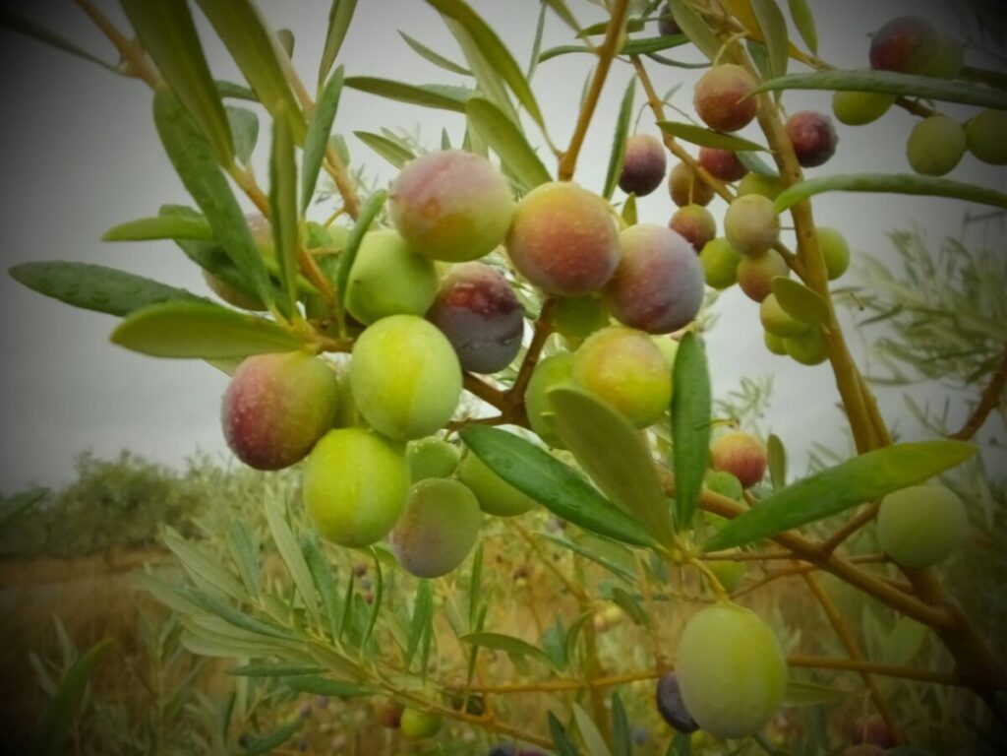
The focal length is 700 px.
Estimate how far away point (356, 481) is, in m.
0.122
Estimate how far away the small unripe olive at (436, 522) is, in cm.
16.1
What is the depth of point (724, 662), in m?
0.133
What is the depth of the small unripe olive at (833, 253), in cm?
25.1
